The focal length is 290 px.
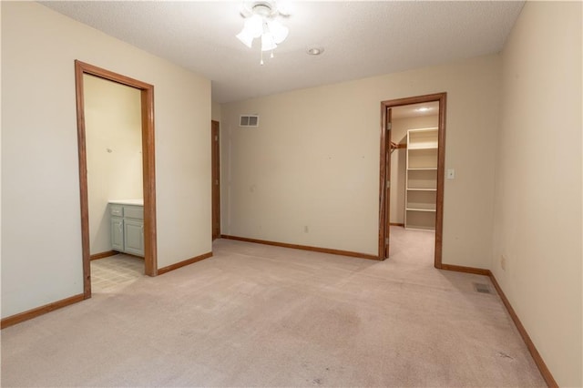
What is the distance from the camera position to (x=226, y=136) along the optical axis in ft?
16.9

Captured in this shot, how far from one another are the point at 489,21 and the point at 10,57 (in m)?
3.72

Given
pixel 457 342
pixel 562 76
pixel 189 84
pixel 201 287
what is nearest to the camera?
pixel 562 76

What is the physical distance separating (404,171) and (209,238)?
4842mm

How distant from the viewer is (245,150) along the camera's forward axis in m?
4.93

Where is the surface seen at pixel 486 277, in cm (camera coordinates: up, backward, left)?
(-91, -312, -214)

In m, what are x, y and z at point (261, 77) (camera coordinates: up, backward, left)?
(1.54, -3.79, 0.39)

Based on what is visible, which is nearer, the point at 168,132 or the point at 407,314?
the point at 407,314

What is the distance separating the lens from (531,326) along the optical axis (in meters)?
1.79

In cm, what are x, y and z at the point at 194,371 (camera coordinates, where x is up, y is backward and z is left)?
(-98, -158, 54)

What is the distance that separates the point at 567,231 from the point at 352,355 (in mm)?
1290

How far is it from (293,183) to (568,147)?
3.37 meters

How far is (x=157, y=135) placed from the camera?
315cm

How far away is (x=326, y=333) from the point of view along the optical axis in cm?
197

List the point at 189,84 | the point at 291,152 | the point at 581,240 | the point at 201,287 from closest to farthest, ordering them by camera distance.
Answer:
1. the point at 581,240
2. the point at 201,287
3. the point at 189,84
4. the point at 291,152

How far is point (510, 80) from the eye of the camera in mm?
2582

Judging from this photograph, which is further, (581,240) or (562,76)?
(562,76)

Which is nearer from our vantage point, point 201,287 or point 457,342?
point 457,342

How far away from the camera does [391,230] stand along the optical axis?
6051 mm

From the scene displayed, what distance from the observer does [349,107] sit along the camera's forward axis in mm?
3963

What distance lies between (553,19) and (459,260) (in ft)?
8.24

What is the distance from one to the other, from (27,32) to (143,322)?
2.33 m

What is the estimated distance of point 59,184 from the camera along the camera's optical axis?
92.2 inches
